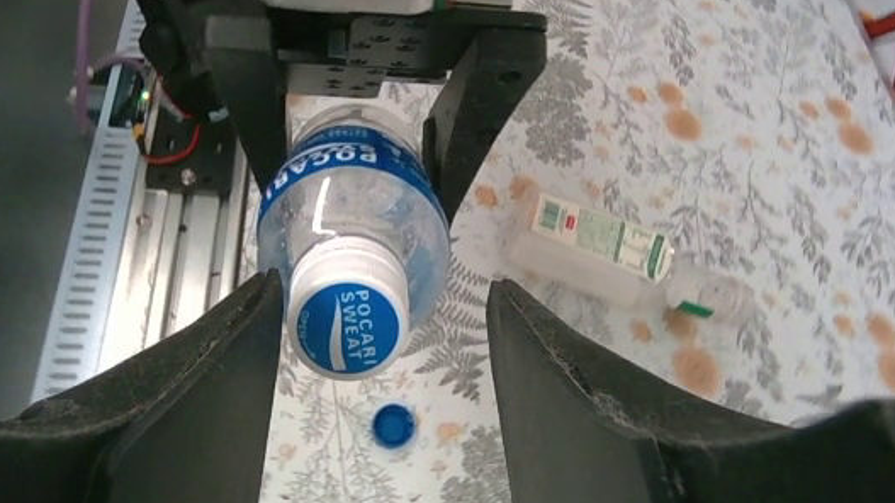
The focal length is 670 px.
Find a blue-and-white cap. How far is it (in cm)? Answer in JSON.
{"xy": [348, 322], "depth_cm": 15.8}
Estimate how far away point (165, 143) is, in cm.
56.9
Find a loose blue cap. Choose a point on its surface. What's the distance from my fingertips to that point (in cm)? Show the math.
Where the fingertips would meet: pixel (384, 292), depth ≈ 14.9 cm
Loose blue cap: pixel (393, 427), depth ≈ 49.0 cm
Ahead = object depth − fingertip depth = 49.0 − 14.9 = 34.1 cm
Right of the fingertips ≈ 0.2 cm
Down from the fingertips ≈ 14.3 cm
Distance = √(ahead² + right² + down²) = √(34.1² + 0.2² + 14.3²) = 37.0 cm
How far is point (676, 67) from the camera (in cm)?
72.6
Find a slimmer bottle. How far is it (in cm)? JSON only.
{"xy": [610, 247], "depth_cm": 52.9}
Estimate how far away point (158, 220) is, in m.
0.547
